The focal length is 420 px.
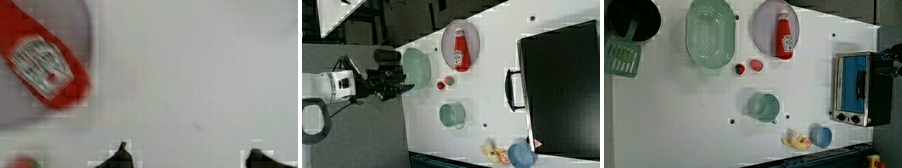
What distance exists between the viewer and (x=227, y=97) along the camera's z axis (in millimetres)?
583

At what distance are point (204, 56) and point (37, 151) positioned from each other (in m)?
0.257

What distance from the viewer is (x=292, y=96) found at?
1.940 feet

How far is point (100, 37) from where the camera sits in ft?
1.809

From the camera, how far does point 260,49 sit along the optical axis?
1.927 feet

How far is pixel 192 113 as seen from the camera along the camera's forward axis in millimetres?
576

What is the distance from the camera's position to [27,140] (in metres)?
0.546

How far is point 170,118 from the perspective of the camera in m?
0.570

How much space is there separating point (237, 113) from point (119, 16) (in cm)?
20.6

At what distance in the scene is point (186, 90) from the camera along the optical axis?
1.884 ft

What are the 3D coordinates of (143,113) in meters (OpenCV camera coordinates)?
(-0.008, 0.040, 0.564)

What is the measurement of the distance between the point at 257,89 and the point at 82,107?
0.776 ft

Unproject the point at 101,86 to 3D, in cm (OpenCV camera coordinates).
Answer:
(-6.2, 0.4, 55.5)

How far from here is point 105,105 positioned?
0.556 metres

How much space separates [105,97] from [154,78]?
0.071 metres

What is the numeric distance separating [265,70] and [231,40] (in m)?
0.061

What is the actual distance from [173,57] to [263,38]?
0.409ft

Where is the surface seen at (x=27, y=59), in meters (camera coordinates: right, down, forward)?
(-0.148, -0.030, 0.508)
